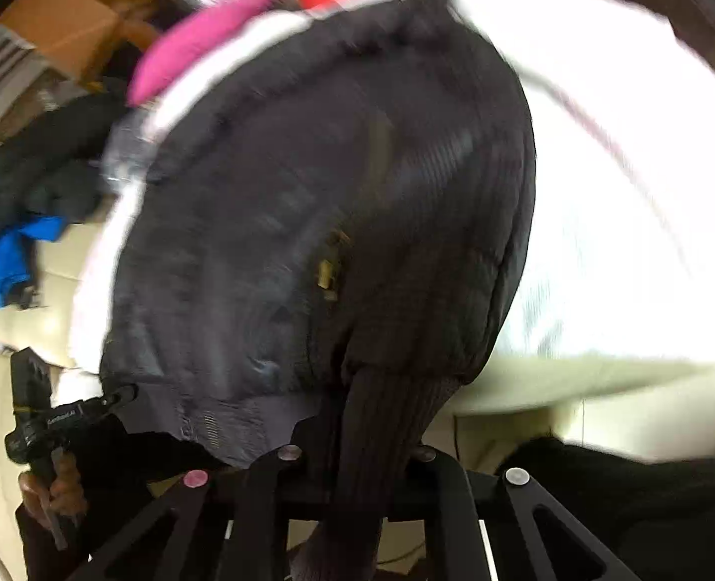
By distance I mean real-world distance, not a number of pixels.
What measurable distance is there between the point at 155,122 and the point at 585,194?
91.9cm

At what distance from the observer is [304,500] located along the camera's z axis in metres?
0.062

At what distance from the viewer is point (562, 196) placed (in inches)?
5.52

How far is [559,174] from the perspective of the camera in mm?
144

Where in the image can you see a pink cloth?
(196, 45)

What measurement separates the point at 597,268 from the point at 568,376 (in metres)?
0.058

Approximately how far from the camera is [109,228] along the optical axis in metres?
0.620

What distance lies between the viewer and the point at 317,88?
198 millimetres

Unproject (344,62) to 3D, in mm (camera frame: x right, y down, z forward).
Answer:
(-10, -184, 197)

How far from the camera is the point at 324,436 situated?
83 mm

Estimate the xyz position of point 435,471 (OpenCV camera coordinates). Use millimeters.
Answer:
(21, 47, 68)

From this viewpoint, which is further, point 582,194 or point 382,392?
point 582,194

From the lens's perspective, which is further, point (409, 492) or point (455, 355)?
point (455, 355)

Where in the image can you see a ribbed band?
(375, 435)

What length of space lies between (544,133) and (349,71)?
0.146m

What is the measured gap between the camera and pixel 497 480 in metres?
0.064

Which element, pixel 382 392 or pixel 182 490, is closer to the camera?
pixel 182 490

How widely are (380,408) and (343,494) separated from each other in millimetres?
26

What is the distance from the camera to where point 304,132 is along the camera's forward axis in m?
0.184

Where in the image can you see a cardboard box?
(77, 25)
